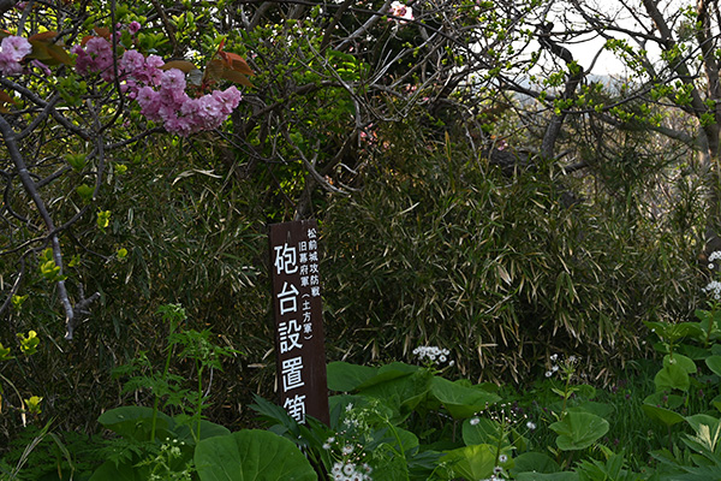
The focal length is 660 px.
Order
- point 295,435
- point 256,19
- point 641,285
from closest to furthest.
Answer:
1. point 295,435
2. point 256,19
3. point 641,285

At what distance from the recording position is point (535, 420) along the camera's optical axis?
2785 mm

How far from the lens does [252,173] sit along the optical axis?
135 inches

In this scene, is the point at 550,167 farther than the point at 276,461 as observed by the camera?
Yes

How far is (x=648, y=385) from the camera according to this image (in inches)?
125

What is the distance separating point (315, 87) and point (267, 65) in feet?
0.86

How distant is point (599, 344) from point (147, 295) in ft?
7.04

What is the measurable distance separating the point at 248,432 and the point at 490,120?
3002mm

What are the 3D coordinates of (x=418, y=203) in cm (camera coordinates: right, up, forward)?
(28, 18, 323)

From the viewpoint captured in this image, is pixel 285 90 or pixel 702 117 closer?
pixel 285 90

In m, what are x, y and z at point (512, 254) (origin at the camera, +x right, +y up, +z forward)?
(0.73, -0.07, 3.20)

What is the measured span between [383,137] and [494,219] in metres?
0.71

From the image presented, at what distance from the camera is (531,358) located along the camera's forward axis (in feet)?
10.8

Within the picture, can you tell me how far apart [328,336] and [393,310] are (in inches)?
13.2

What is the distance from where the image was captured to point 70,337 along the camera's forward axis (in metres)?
1.31

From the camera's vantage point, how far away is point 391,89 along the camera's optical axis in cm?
321

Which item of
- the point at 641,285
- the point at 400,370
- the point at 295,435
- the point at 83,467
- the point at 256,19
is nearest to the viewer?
the point at 83,467

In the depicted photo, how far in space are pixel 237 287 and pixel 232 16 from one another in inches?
48.7

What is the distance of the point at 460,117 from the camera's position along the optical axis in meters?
4.03

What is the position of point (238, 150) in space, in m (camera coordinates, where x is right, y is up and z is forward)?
(-0.61, 0.45, 3.33)

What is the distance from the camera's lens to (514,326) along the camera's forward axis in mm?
3293

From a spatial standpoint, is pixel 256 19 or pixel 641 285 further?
pixel 641 285

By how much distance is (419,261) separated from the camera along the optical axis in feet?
10.1
